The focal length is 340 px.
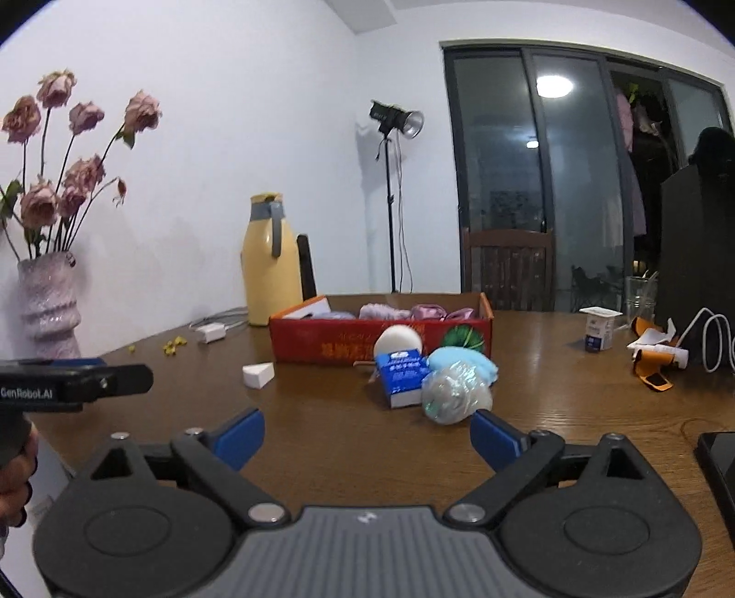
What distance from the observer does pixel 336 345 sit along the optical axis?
48.7 cm

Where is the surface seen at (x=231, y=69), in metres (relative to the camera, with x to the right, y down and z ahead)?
(-0.493, -0.940, 0.877)

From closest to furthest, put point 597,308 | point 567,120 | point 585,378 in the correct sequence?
point 585,378 < point 597,308 < point 567,120

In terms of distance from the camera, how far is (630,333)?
544mm

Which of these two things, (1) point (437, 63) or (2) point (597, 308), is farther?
(1) point (437, 63)

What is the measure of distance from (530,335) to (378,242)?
5.614 feet

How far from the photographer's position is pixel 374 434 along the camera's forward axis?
0.310m

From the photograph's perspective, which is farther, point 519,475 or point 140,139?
point 140,139

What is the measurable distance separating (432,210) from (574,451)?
6.983 ft

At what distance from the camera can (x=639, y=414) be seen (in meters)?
0.275

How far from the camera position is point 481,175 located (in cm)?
197.2

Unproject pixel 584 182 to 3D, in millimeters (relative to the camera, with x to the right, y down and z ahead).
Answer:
(1394, -969, 1727)

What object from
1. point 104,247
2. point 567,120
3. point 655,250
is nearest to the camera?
point 104,247

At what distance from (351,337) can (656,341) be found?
548mm

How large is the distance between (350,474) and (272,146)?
1.323 meters

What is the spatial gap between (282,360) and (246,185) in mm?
851

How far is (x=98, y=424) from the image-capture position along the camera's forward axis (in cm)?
31.9

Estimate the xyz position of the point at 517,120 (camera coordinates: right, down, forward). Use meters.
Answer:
(0.973, -1.390, 1.774)

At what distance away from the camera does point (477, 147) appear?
1926 millimetres

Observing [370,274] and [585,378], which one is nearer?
[585,378]

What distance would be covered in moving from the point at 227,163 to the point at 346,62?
4.717 feet

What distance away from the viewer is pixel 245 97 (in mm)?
982

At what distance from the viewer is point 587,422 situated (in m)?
0.284
